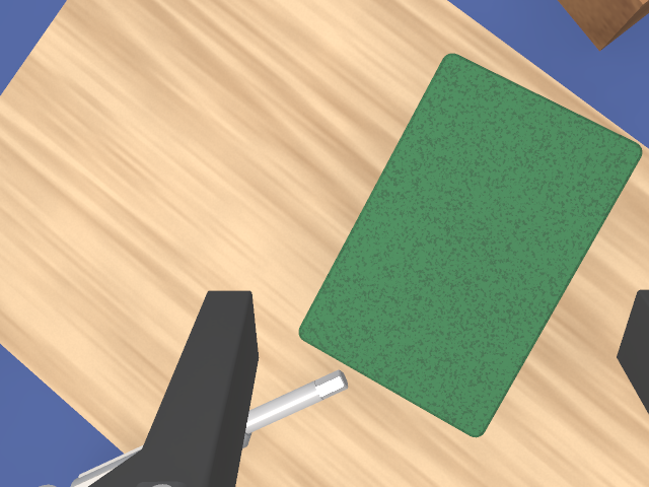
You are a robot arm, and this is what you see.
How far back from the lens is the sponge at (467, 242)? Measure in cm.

Maybe 18.0 cm.

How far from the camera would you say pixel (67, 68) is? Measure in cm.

The camera is 24.1 cm from pixel (67, 68).

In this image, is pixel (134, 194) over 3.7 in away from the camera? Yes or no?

Yes.

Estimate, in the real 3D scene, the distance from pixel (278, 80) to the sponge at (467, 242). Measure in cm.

It comes to 9.8 cm.

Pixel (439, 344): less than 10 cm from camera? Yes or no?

No.

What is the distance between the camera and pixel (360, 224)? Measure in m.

About 0.185 m from the camera.

